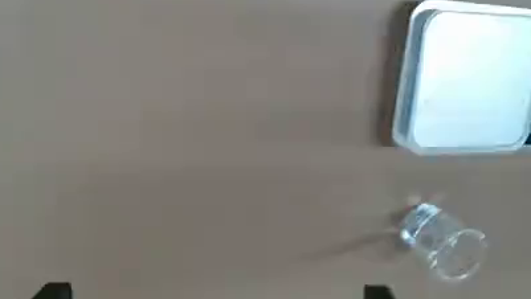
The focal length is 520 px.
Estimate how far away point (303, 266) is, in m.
0.555
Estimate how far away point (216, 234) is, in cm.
51.8
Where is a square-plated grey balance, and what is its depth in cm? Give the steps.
Pixel: (478, 77)
Edge pixels: (478, 153), (492, 5)
Apparent span = sqrt((492 - 478)^2 + (153 - 5)^2) = 149 px
True span ≈ 14.9 cm
Depth = focal length * true span / apparent span = 520 * 14.9 / 149 = 52.0 cm
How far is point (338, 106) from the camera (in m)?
0.514
